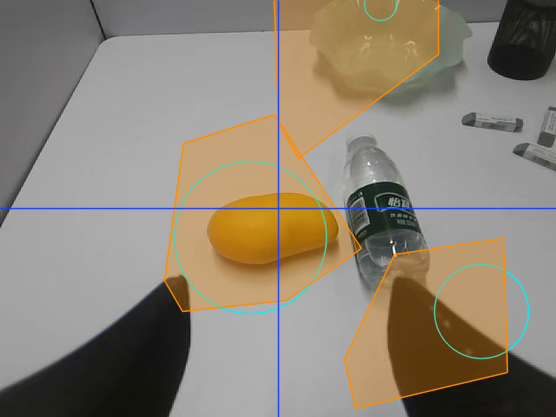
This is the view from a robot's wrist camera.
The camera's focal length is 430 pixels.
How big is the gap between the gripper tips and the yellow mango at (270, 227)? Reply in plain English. Straight-line range from the fingertips to the yellow mango at (270, 227): 0.251 m.
